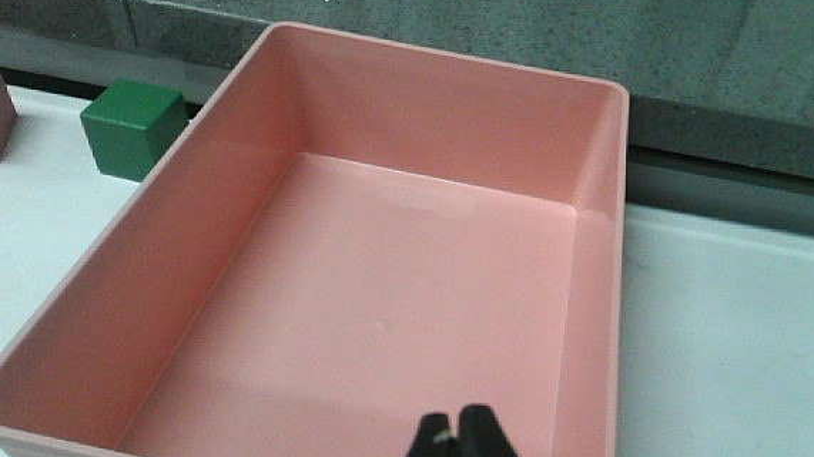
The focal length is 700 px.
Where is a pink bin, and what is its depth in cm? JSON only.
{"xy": [171, 241], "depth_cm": 37.7}
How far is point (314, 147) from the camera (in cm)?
53.1
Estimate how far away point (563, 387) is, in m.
0.399
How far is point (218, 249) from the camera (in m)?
0.434
